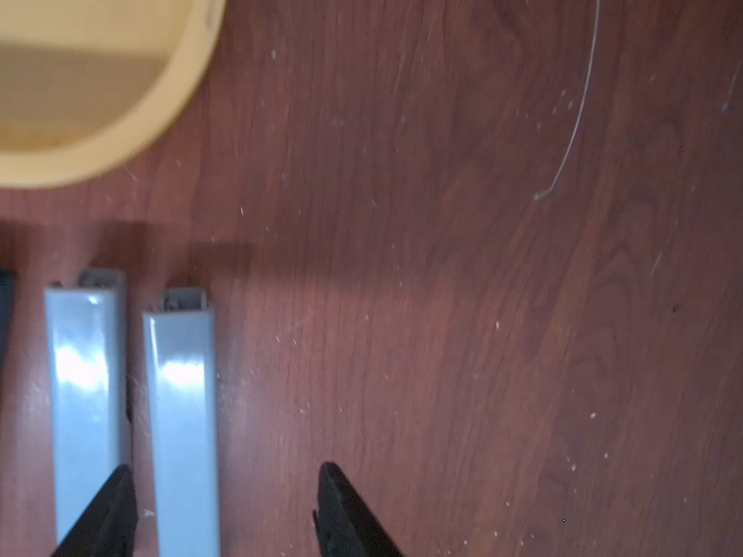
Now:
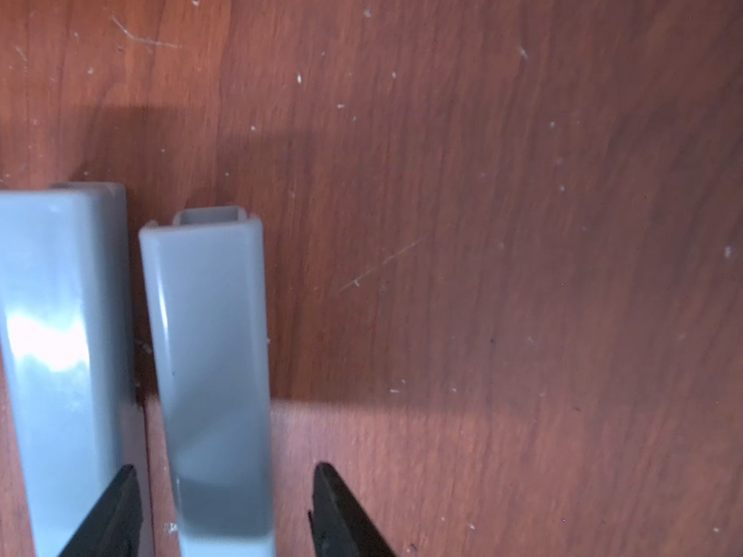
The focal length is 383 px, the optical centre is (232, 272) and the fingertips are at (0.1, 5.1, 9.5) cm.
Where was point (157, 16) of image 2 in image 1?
[153, 169]
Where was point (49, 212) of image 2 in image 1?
[90, 302]
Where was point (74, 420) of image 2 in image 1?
[93, 429]
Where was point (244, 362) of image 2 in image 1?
[202, 393]
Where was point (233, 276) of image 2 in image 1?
[197, 344]
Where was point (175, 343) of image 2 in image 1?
[161, 383]
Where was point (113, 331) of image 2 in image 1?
[121, 371]
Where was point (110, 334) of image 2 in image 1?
[119, 373]
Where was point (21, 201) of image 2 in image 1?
[74, 295]
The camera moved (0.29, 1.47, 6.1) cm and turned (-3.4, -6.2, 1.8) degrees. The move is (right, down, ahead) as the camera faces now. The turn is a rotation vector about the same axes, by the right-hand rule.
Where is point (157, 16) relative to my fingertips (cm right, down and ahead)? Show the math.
Match in image 1: (153, 169)
Lens distortion: small
Without the rotation = (153, 169) rotated by (3.4, 6.2, -1.8) degrees = (191, 148)
Disparity in y = 148 − 16 = 132 px
Pixels from centre = 148 − 272 = -124 px
Depth = (focal length × move down − pixels from centre × move ahead) ÷ disparity = (383 × 1.47 − (-124) × 6.1) ÷ 132 = (563.01 − (-756.4)) ÷ 132 = 1319.41 ÷ 132 = 10.0 cm
Right of the camera ≈ -2.0 cm
Down from the camera ≈ -6.3 cm
From the fingertips = (right, down, depth) − fingertips = (-2.0, -6.3, 10.0) − (0.1, 5.1, 9.5) = (-2.1, -11.4, 0.5) cm
Is that point where the fingertips would close? no
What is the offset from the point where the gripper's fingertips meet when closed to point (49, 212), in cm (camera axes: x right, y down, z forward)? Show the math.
Match in image 1: (90, 302)
Lens distortion: small
Without the rotation = (90, 302) rotated by (3.4, 6.2, -1.8) degrees = (136, 282)
Disparity in x = 136 − 49 = 87 px
Pixels from centre = 136 − 232 = -96 px
Depth = (focal length × move right − pixels from centre × move ahead) ÷ disparity = (383 × 0.29 − (-96) × 6.1) ÷ 87 = (111.07 − (-585.6)) ÷ 87 = 696.67 ÷ 87 = 8.0 cm
Right of the camera = (x − centre x) × depth ÷ focal length = (49 − 232) × 8.0 ÷ 383 = -3.8 cm
Down from the camera = (y − centre y) × depth ÷ focal length = (212 − 272) × 8.0 ÷ 383 = -1.3 cm
From the fingertips = (right, down, depth) − fingertips = (-3.8, -1.3, 8.0) − (0.1, 5.1, 9.5) = (-3.9, -6.4, -1.5) cm
Is that point where the fingertips would close? no
